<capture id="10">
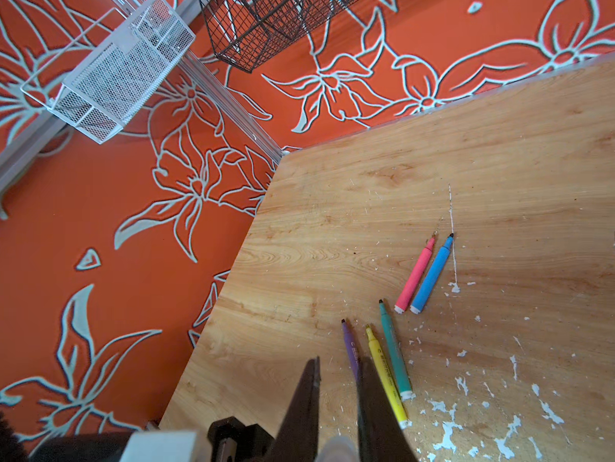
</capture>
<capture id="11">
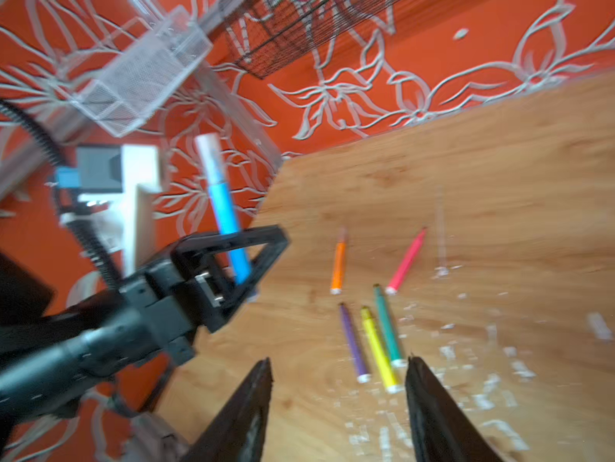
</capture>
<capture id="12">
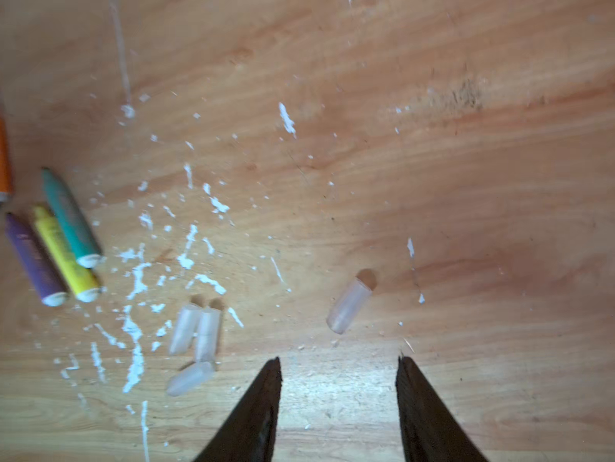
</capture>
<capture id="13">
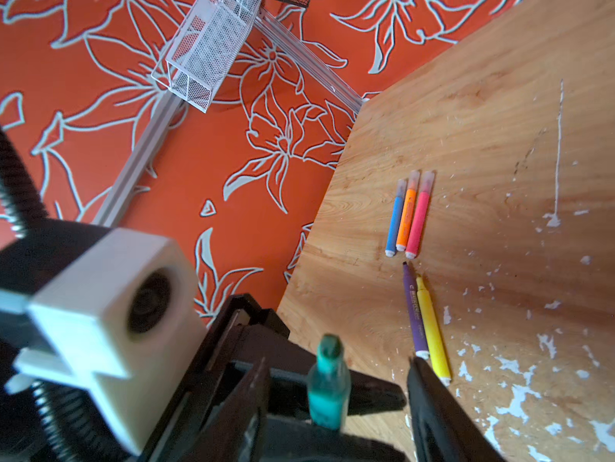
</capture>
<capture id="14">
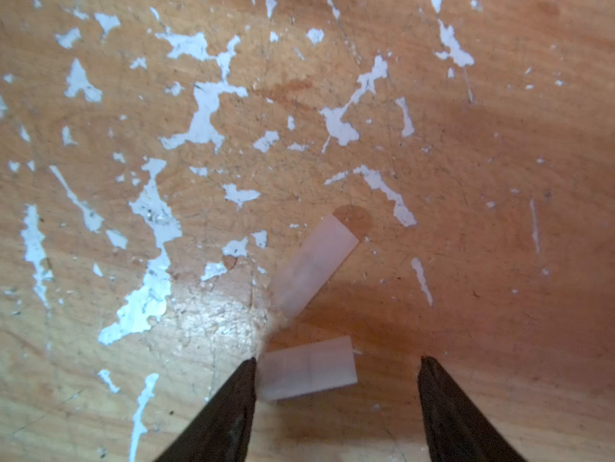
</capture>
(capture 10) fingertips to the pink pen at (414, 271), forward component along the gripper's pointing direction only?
~9.8 in
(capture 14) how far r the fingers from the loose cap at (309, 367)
~0.4 in
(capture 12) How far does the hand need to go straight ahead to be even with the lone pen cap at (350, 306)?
~2.9 in
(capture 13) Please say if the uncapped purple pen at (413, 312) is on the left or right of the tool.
right
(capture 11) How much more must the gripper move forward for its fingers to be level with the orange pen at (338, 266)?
~13.7 in
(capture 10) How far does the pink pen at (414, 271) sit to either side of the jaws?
right by 4.5 in
